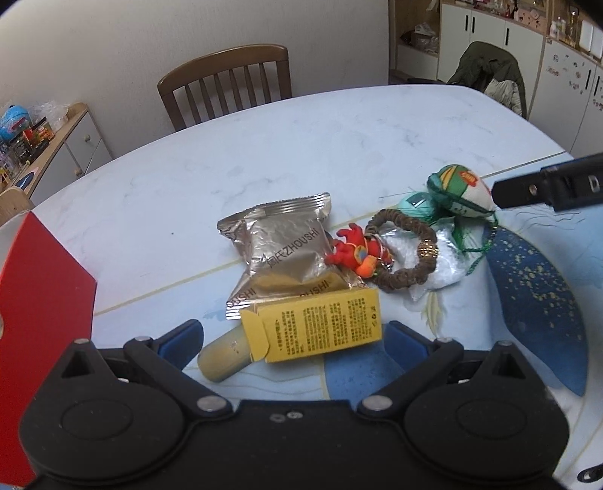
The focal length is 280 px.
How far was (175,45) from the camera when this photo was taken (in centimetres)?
68.7

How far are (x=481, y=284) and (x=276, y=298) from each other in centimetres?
15.7

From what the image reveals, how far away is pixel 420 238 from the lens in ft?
0.582

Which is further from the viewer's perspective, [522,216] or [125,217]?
[125,217]

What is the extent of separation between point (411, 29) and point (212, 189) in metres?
2.888

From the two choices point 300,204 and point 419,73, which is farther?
point 419,73

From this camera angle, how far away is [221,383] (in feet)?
0.544

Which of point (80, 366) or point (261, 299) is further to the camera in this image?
point (261, 299)

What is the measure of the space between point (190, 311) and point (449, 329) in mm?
188

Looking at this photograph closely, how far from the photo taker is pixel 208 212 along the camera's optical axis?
0.265 metres

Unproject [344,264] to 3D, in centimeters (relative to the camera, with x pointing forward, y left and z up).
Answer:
(18.2, -3.2, -0.4)

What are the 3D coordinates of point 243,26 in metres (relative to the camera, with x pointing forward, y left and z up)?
(0.722, 0.184, 0.805)

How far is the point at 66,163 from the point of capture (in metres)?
0.530

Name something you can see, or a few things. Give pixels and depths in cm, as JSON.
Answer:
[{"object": "silver snack packet", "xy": [286, 249], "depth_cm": 18.0}]

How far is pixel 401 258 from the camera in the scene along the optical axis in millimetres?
191

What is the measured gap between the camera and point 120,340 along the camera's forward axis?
19.0 cm

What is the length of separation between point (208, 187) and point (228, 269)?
0.389ft

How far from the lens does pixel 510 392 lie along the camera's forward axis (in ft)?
0.167
